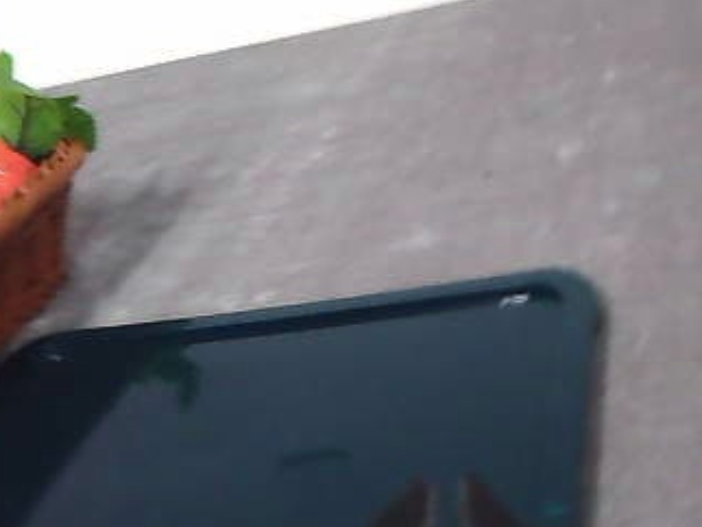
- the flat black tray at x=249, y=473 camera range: 34.0 centimeters
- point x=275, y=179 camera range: 55.3 centimeters
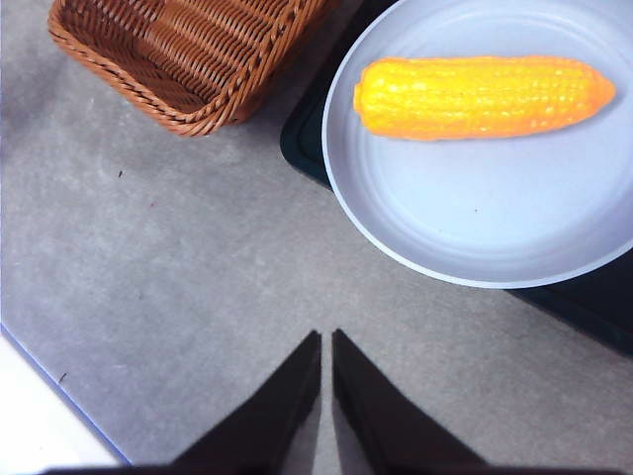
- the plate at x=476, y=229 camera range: 26.8 centimeters
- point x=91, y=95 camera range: 39.2 centimeters
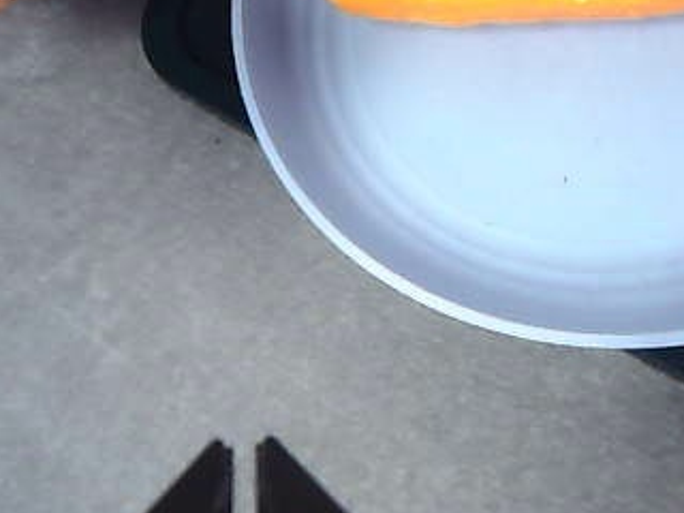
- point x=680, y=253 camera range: 26.6 centimeters
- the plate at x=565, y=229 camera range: 27.5 centimeters
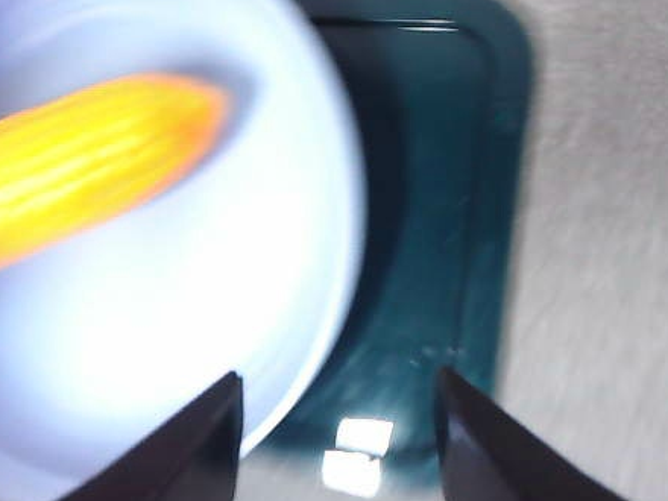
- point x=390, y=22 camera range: 22.5 centimeters
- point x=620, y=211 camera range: 21.0 centimeters
